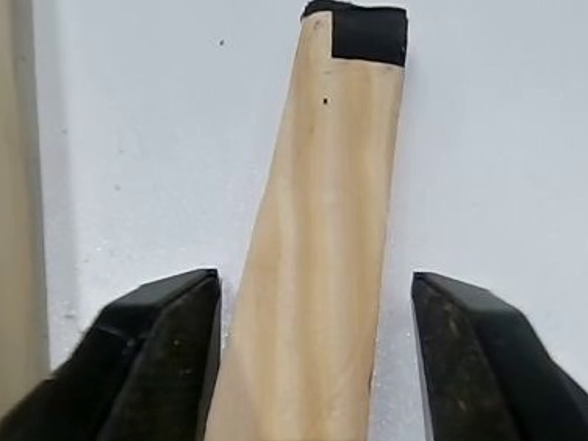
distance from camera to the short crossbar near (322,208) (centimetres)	9.5
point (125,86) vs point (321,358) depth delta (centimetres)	3.4
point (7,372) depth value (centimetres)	8.4
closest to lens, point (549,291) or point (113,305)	point (113,305)
